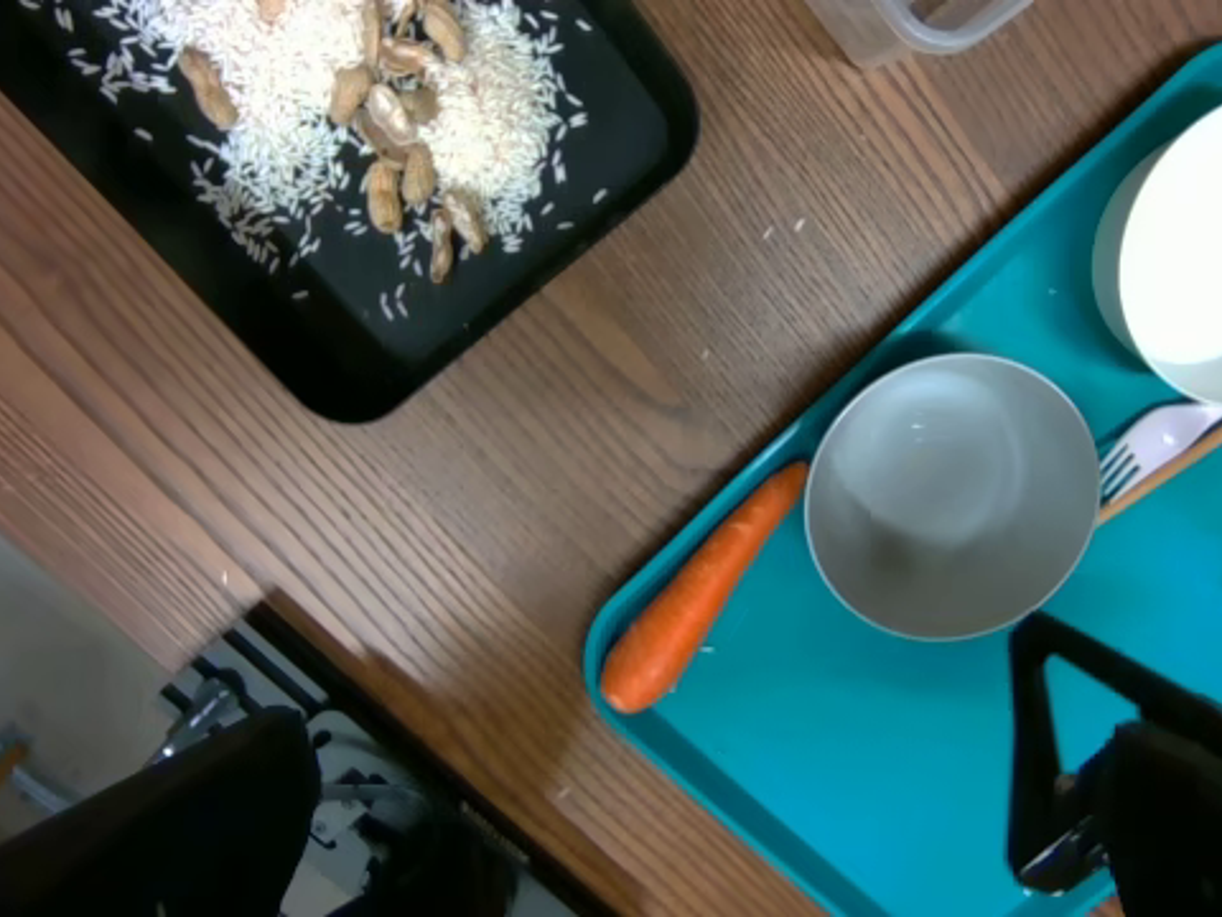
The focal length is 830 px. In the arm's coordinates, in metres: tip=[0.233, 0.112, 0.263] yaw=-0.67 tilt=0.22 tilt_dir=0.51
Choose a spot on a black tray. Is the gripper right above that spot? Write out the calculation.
Black tray: pixel (355, 357)
Going straight down, the gripper lands at: (657, 381)
Error right in the picture ≈ -0.125 m
Error up in the picture ≈ 0.012 m
Picture right, in the arm's axes = (cos(yaw), sin(yaw)) = (cos(-0.67), sin(-0.67)) = (0.784, -0.621)
Picture up, in the arm's axes = (-sin(yaw), cos(yaw)) = (0.621, 0.784)
Move = error right × picture right + error up × picture up = -0.125 × (0.784, -0.621) + 0.012 × (0.621, 0.784) = (-0.091, 0.087) m
Goal = tip + move = (0.233, 0.112) + (-0.091, 0.087) = (0.142, 0.199) m
Length of the move = √((-0.091)² + 0.087²) = 0.126 m
Lined up (within 0.02 m)? 0.126 ≥ 0.02, so no
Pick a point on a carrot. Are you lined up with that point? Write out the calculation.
Carrot: pixel (653, 650)
Going straight down, the gripper lands at: (657, 381)
Error right in the picture ≈ -0.004 m
Error up in the picture ≈ -0.113 m
Picture right, in the arm's axes = (cos(yaw), sin(yaw)) = (cos(-0.67), sin(-0.67)) = (0.784, -0.621)
Picture up, in the arm's axes = (-sin(yaw), cos(yaw)) = (0.621, 0.784)
Move = error right × picture right + error up × picture up = -0.004 × (0.784, -0.621) + (-0.113) × (0.621, 0.784) = (-0.073, -0.086) m
Goal = tip + move = (0.233, 0.112) + (-0.073, -0.086) = (0.160, 0.026) m
Length of the move = √((-0.073)² + (-0.086)²) = 0.113 m
Lined up (within 0.02 m)? 0.113 ≥ 0.02, so no
